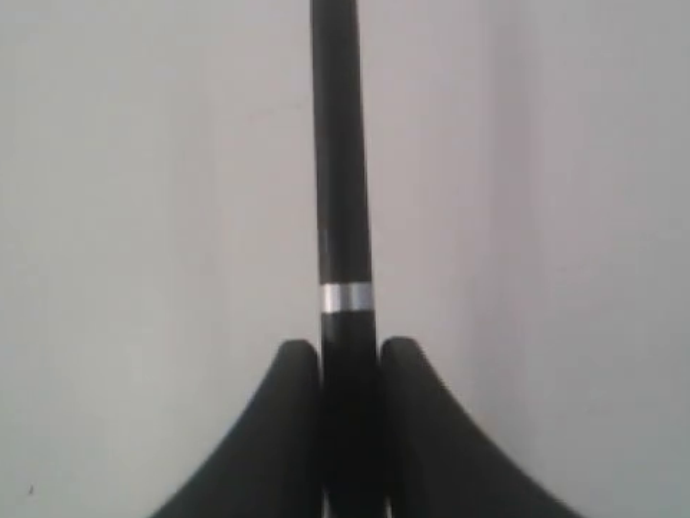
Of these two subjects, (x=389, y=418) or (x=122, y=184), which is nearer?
(x=389, y=418)

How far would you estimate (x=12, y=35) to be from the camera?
0.695 ft

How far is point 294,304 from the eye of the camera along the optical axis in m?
0.18

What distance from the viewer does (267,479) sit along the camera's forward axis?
7.9cm

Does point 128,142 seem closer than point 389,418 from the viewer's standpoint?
No

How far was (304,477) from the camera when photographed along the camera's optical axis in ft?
0.27

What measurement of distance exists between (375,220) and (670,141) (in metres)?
0.07

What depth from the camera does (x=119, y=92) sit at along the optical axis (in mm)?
201

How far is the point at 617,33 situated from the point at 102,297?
0.15m

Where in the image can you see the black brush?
(339, 148)

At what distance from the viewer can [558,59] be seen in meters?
0.18

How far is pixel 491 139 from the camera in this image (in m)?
0.18

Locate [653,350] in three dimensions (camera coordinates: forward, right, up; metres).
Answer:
(0.163, 0.070, -0.021)

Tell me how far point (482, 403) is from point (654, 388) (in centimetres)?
3.8

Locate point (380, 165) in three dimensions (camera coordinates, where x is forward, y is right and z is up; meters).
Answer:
(0.183, 0.009, 0.024)

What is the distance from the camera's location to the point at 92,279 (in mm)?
192

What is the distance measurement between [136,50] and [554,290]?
0.13 m

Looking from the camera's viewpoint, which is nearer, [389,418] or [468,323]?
[389,418]
